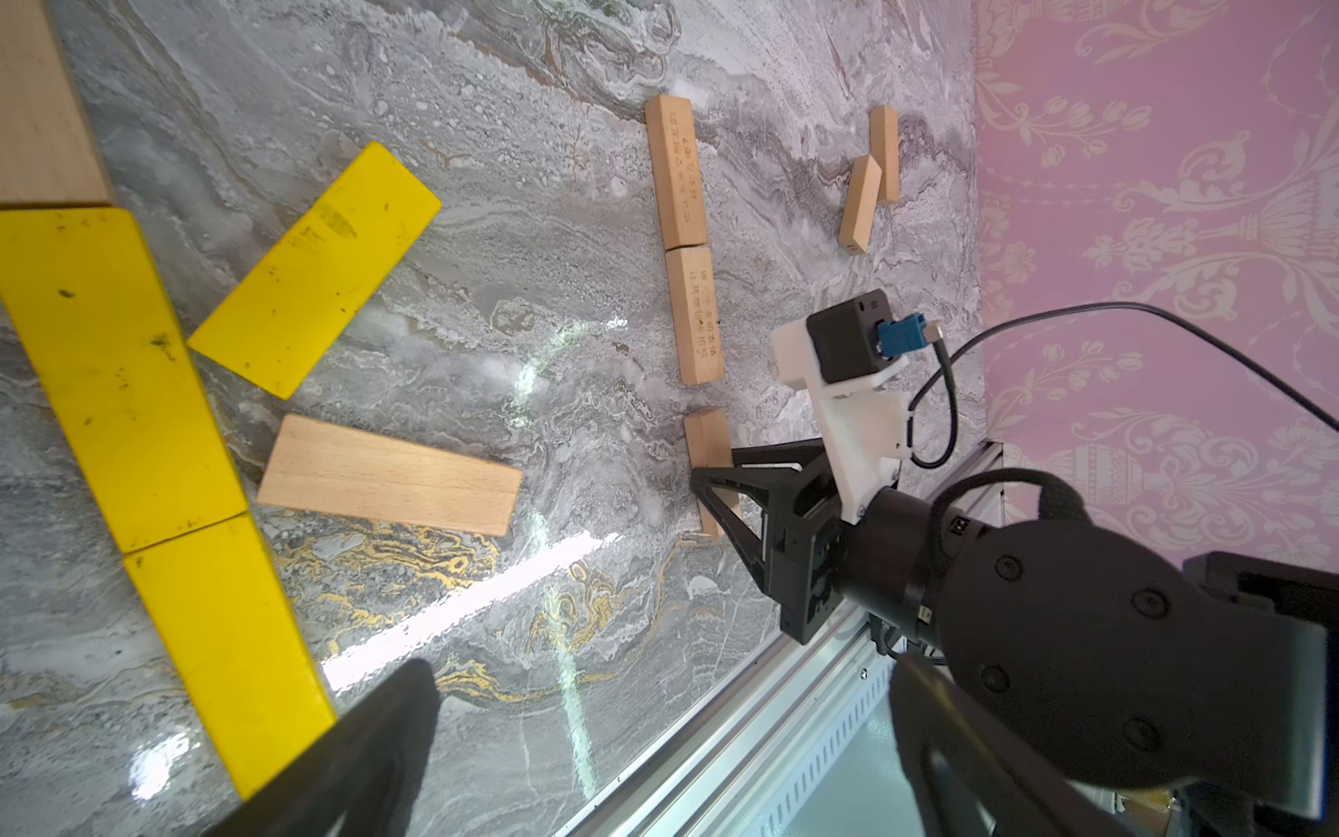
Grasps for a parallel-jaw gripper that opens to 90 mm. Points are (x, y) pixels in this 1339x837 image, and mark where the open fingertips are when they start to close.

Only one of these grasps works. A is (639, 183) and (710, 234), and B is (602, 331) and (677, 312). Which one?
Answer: A

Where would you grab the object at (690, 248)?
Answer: [[649, 268], [713, 253]]

